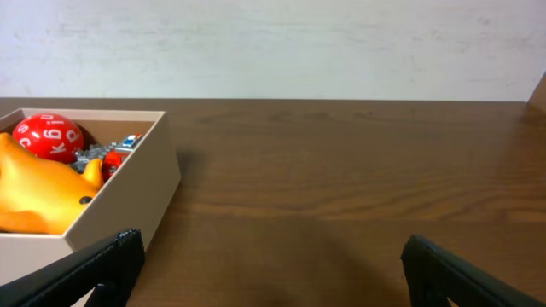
**What's the depth to the spot at column 378, row 176, in mm?**
388

**The ball at column 47, row 137 to the duck at column 34, row 192, how far, in mm?**
86

**Range to the ball at column 47, row 137, in mm?**
301

